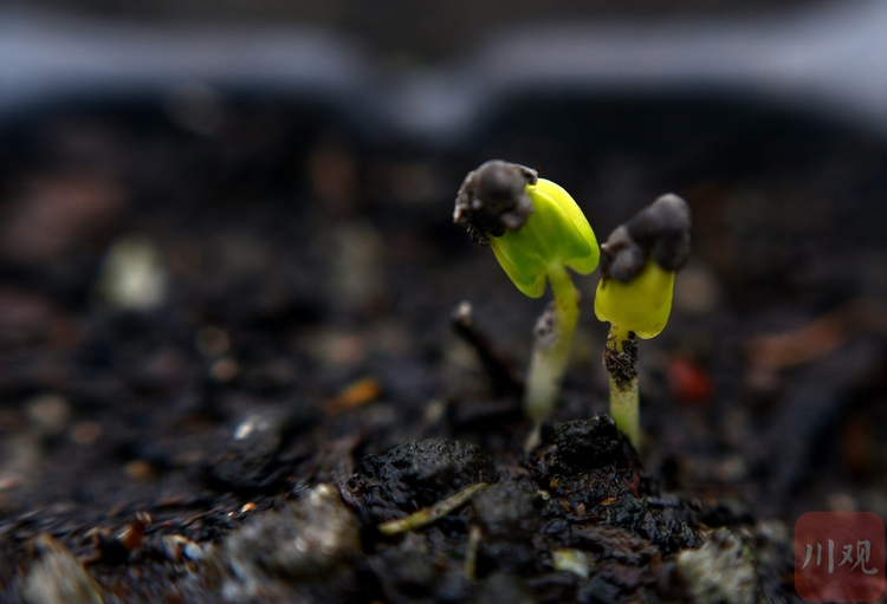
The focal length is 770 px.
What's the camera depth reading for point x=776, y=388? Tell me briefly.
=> 12.6 cm or so.
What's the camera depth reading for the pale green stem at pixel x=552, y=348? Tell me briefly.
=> 9.5 cm or so.
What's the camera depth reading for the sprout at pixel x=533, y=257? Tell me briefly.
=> 8.7 cm or so.
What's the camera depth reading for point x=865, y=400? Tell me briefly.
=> 12.5 cm or so.
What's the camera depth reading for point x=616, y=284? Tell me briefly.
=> 7.9 cm or so.
